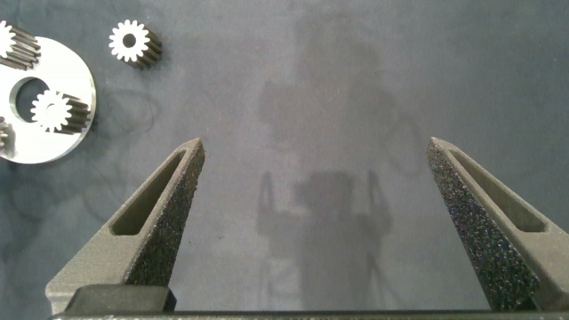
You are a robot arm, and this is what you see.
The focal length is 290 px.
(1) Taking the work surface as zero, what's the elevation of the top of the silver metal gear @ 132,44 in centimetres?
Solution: It reaches 2.8 cm.
